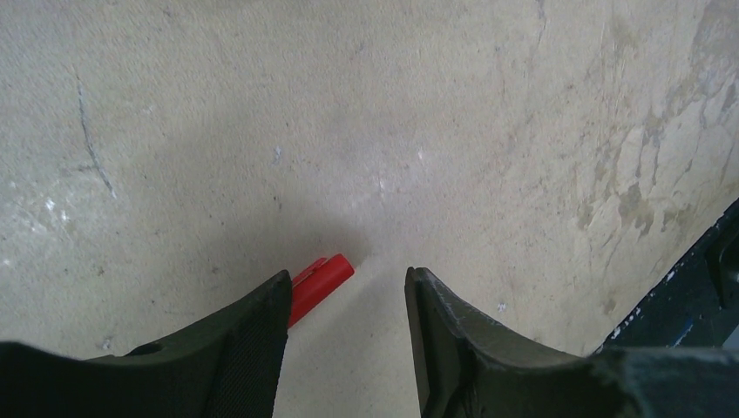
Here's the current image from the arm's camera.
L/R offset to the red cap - Left by 15 millimetres
